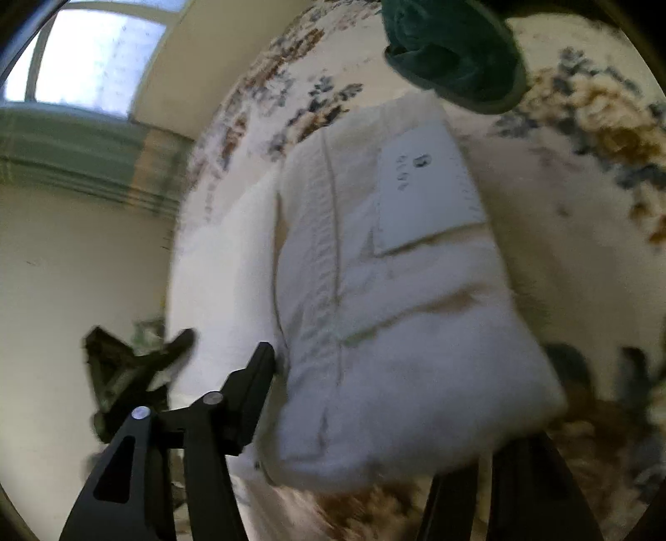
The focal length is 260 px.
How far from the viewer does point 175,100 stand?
0.889 m

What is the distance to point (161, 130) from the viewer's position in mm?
1033

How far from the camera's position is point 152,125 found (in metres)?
0.974

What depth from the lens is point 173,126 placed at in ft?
3.397

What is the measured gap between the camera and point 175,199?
1501 millimetres

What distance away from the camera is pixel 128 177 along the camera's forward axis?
114.8cm

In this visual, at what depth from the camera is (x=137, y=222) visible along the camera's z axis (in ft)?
5.085

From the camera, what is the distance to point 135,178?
3.859 ft
